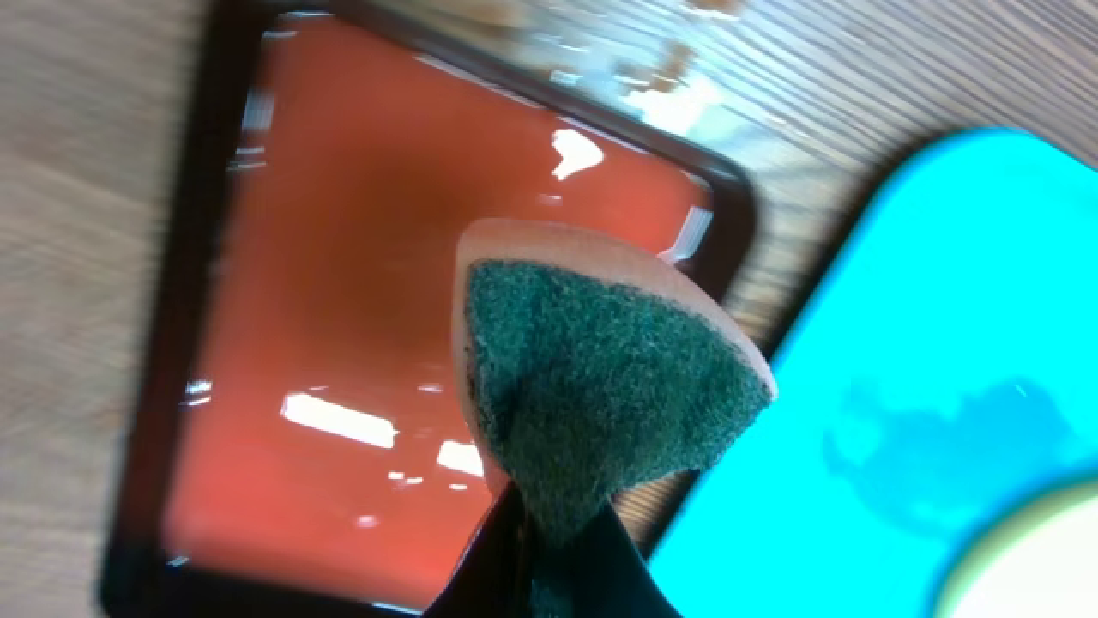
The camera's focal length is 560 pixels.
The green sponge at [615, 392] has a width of 4 cm.
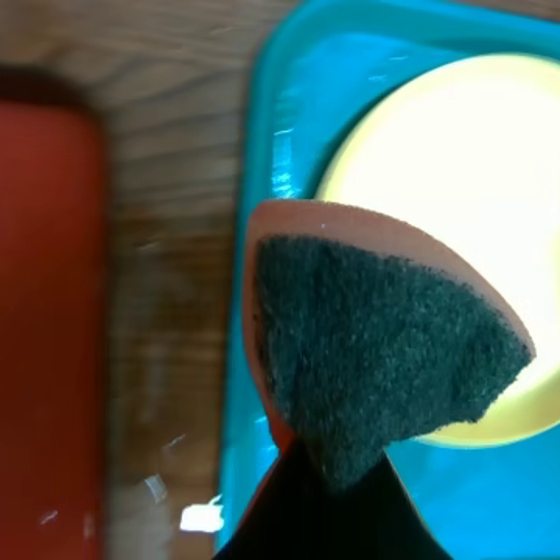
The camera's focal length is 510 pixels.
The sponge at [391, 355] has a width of 3 cm.
